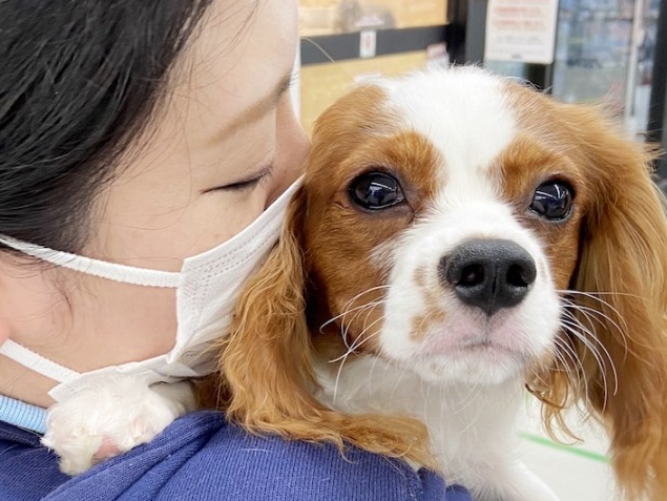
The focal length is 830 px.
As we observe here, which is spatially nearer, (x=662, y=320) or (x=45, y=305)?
(x=45, y=305)

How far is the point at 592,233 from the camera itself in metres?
1.00

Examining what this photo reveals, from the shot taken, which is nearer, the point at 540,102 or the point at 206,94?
the point at 206,94

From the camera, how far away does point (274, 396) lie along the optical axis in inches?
30.7

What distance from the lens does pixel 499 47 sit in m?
2.66

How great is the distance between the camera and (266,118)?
710 mm

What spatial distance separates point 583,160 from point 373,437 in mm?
435

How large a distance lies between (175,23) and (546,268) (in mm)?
450

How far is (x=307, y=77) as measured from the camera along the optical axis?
276cm

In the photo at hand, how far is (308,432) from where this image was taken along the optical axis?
74 centimetres

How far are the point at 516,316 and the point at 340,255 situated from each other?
0.69ft

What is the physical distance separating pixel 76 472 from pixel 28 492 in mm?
52

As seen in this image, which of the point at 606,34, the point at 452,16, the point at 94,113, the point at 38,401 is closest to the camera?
the point at 94,113

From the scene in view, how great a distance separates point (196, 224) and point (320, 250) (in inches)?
8.8

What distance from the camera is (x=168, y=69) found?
0.63 metres

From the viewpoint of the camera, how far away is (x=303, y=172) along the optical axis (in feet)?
2.97

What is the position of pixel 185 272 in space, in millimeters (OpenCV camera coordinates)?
(-129, 19, 729)

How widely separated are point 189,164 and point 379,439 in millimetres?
302

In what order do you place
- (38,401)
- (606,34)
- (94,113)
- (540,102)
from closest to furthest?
(94,113) → (38,401) → (540,102) → (606,34)

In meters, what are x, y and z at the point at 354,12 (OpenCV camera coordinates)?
(0.08, -0.95, 3.30)

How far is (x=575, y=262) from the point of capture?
982mm

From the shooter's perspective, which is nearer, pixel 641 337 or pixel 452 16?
pixel 641 337

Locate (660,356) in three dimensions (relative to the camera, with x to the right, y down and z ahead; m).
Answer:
(0.38, 0.12, 0.94)
